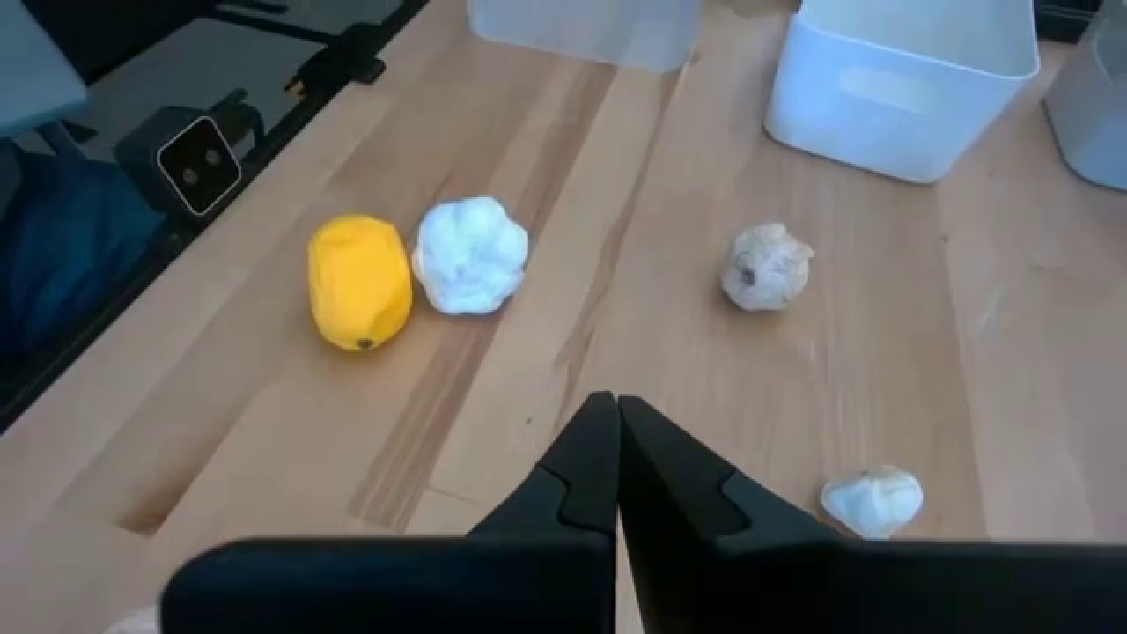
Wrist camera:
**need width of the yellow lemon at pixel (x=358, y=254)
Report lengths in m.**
Around 0.045 m

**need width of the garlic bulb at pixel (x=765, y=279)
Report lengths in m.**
Around 0.040 m

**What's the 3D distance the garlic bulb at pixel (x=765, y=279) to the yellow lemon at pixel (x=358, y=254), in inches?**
Around 7.6 in

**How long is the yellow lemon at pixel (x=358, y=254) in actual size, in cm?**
Around 6.3 cm

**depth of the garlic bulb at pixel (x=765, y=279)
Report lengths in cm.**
Around 28.1 cm

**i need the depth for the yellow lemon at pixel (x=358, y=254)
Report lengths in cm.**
Around 25.9 cm

